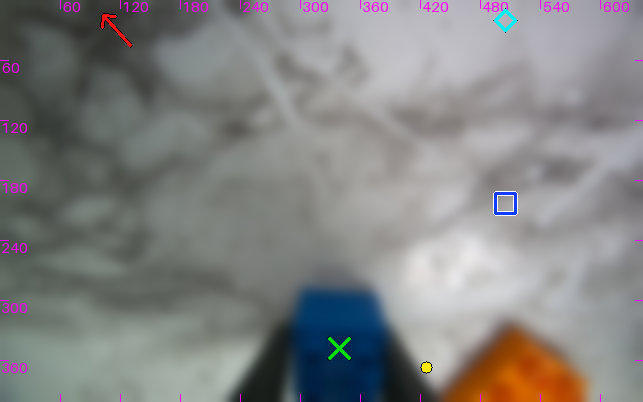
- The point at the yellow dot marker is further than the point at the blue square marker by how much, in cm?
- 2.0 cm
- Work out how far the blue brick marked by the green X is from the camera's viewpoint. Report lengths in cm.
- 7.0 cm
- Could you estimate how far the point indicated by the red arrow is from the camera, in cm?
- 6.6 cm
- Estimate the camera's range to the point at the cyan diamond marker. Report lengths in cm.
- 6.3 cm
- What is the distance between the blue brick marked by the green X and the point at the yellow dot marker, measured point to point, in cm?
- 5.3 cm
